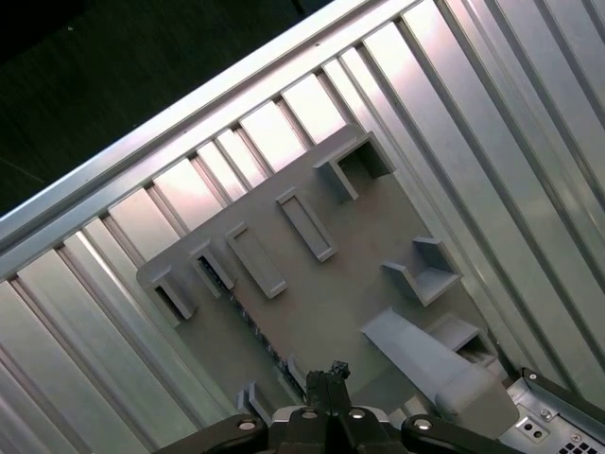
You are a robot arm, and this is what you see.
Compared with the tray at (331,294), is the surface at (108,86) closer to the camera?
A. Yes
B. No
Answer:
B. No
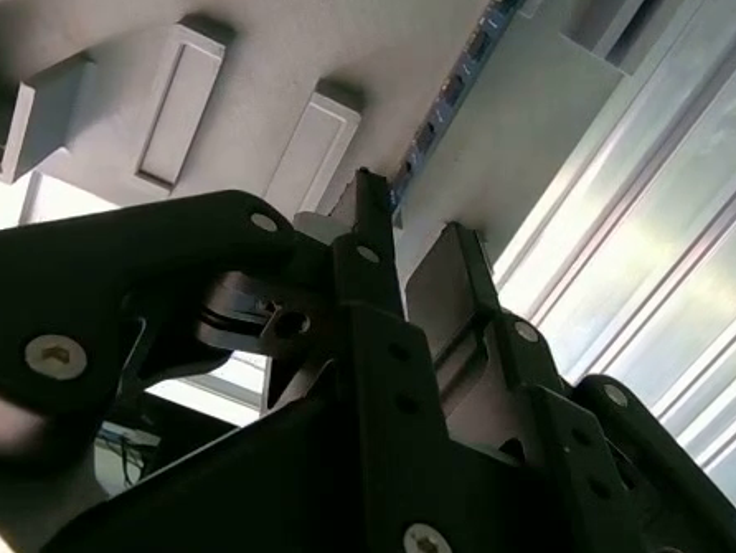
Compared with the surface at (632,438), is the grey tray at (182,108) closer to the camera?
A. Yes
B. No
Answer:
B. No
